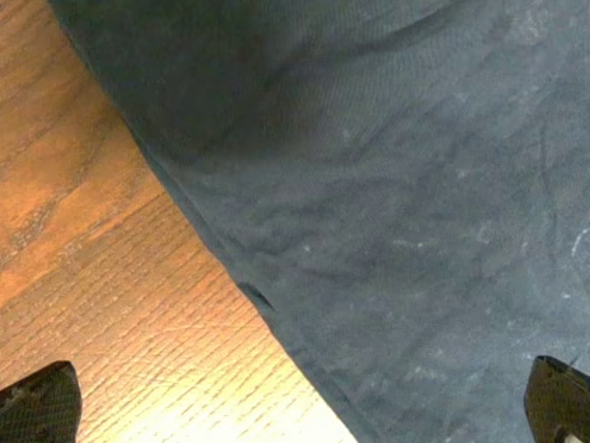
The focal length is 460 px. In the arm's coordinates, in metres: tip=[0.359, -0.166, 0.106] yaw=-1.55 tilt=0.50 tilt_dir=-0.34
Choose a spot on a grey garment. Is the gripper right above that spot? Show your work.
Grey garment: at (447, 150)
Going straight down, the gripper lands at: (252, 318)
Offset right in the image: about 0.089 m
Offset up in the image: about 0.077 m
Image right, in the arm's axes = (cos(yaw), sin(yaw)) = (cos(-1.55), sin(-1.55)) = (0.021, -1.000)
Image up, in the arm's axes = (-sin(yaw), cos(yaw)) = (1.000, 0.021)
Move = offset right * image right + offset up * image up = 0.089 * (0.021, -1.000) + 0.077 * (1.000, 0.021) = (0.079, -0.087) m
New position = tip + move = (0.359, -0.166) + (0.079, -0.087) = (0.438, -0.253) m
Length of the move = sqrt(0.079^2 + (-0.087)^2) = 0.118 m
Lined up (within 0.02 m)? 0.118 >= 0.02, so no
